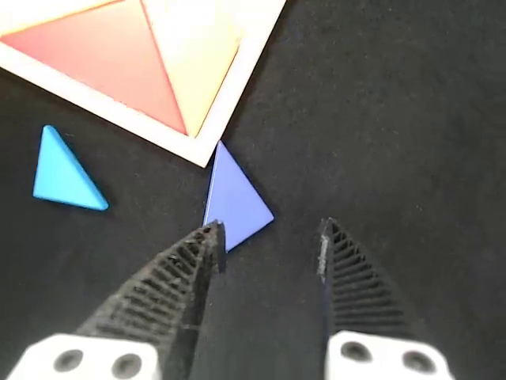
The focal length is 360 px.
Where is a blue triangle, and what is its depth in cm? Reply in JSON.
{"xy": [234, 202], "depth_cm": 17.9}
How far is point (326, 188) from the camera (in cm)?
18.9
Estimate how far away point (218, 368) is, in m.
0.186
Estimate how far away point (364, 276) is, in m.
0.100
